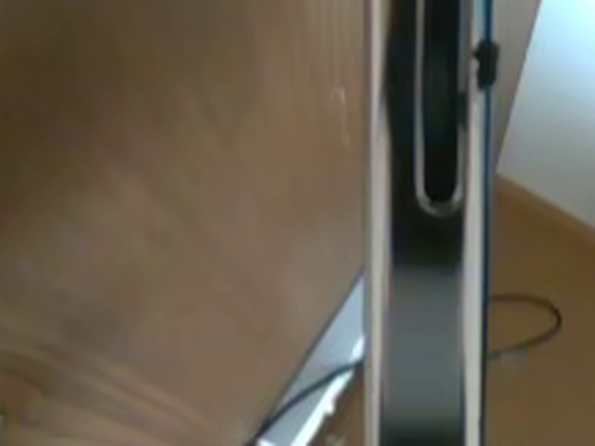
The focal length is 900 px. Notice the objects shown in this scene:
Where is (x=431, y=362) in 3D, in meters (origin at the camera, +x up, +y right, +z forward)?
(-0.010, 0.010, 0.067)

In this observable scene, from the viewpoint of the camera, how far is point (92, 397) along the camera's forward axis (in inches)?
12.37

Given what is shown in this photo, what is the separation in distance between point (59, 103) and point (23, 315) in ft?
0.214

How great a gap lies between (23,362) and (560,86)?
63.7 centimetres

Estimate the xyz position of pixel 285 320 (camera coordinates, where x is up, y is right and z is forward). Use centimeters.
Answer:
(-5.4, -0.5, 50.4)

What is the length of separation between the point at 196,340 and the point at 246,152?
0.324 ft

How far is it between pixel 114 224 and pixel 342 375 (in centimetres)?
39.3

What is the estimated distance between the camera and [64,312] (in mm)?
263

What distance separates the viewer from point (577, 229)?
1059 millimetres

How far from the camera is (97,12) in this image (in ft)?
0.657

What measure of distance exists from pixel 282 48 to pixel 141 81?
7.6 centimetres

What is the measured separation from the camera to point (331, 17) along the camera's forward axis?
0.322 m

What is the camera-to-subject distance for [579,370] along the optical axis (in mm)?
994

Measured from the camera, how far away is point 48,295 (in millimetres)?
250

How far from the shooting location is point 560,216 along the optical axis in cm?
106.6

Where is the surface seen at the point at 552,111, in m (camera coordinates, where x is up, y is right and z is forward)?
(0.108, 0.247, 0.842)

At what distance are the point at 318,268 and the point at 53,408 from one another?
0.777 ft

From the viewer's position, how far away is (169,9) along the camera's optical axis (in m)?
0.225
